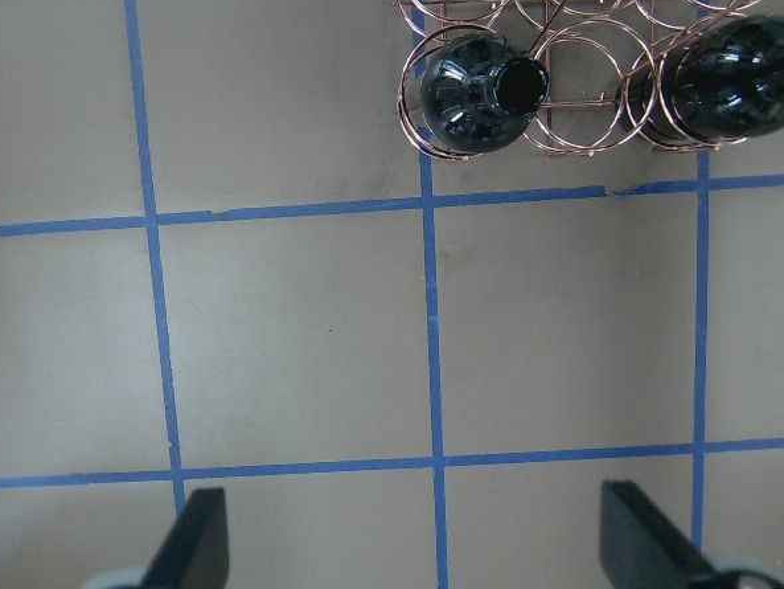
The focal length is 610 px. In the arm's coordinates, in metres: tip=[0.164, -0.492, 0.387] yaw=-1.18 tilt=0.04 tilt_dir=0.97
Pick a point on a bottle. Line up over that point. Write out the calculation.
Bottle: at (491, 80)
Where the gripper would land: (389, 303)
Error right in the image ~ 0.047 m
Error up in the image ~ 0.135 m
Image right, in the arm's axes = (cos(yaw), sin(yaw)) = (cos(-1.18), sin(-1.18)) = (0.381, -0.925)
Image up, in the arm's axes = (-sin(yaw), cos(yaw)) = (0.925, 0.381)
Move = error right * image right + error up * image up = 0.047 * (0.381, -0.925) + 0.135 * (0.925, 0.381) = (0.143, 0.008) m
Target = tip + move = (0.164, -0.492) + (0.143, 0.008) = (0.307, -0.484) m
Length of the move = sqrt(0.143**2 + 0.008**2) = 0.143 m
Lined up already (within 0.02 m)? 0.143 >= 0.02, so no
